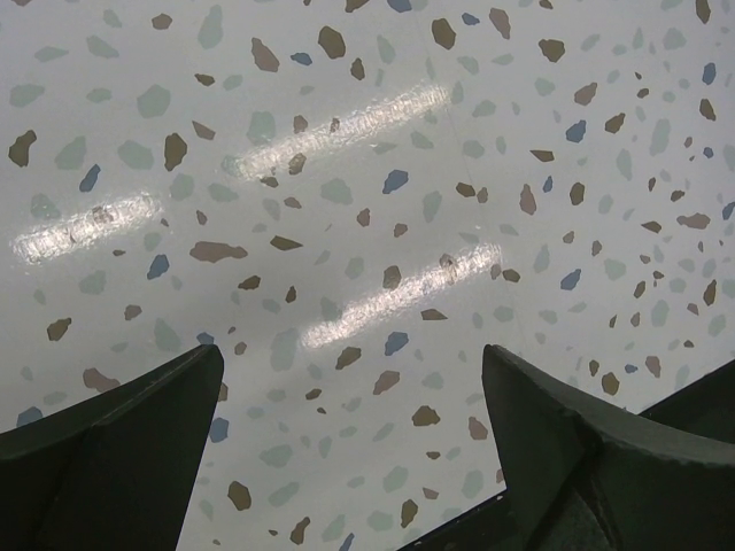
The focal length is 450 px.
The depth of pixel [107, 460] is 8.3 centimeters.
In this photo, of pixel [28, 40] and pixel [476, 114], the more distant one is pixel [476, 114].
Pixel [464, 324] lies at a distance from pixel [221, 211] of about 17.0 centimeters.
